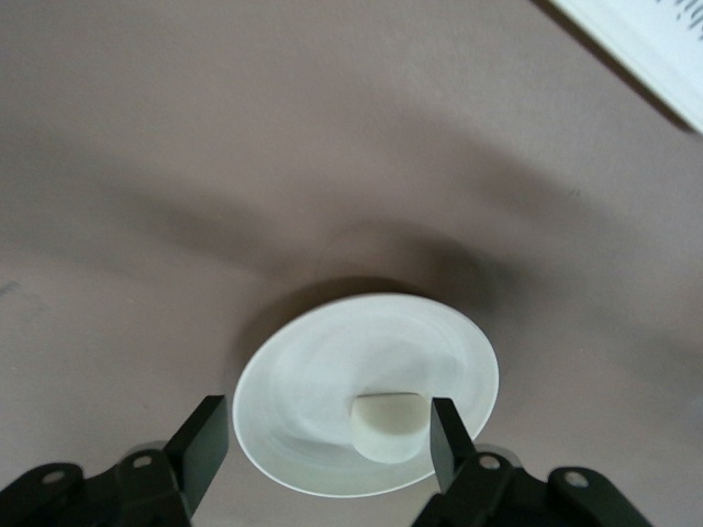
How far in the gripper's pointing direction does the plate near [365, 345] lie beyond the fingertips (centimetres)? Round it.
15 centimetres
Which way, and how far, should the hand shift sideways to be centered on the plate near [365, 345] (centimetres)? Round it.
right 2 centimetres
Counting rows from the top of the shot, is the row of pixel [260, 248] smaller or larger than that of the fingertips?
smaller
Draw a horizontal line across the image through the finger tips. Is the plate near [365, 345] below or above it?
above
